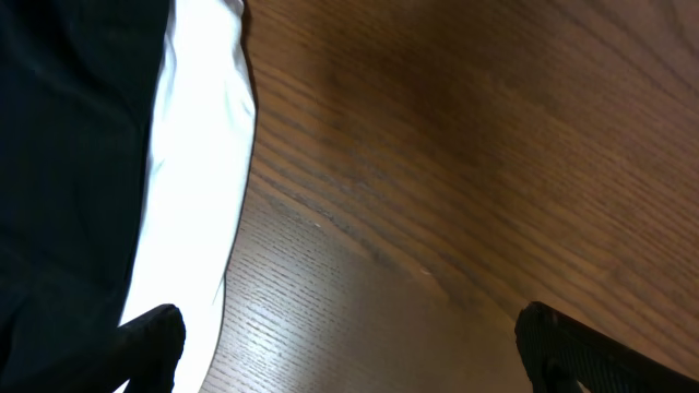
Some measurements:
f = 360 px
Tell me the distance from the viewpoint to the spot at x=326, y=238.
About 238 mm
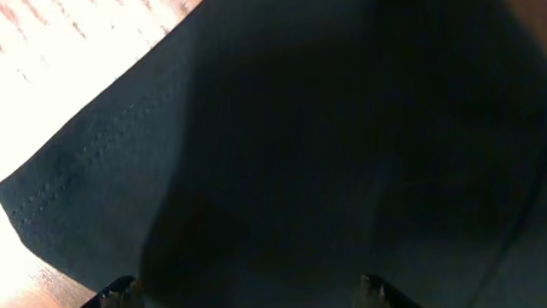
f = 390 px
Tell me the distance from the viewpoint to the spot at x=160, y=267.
About 131 mm
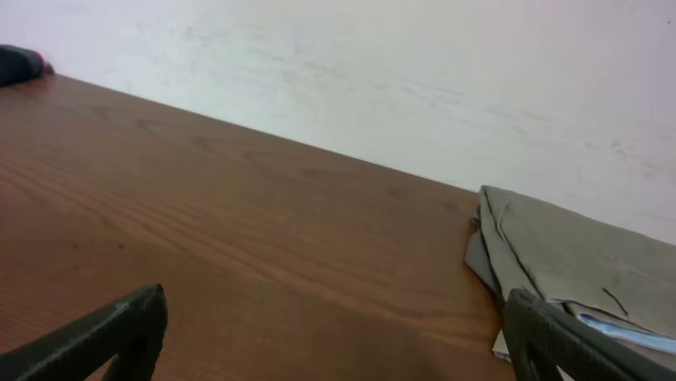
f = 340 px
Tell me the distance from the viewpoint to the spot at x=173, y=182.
About 451 mm
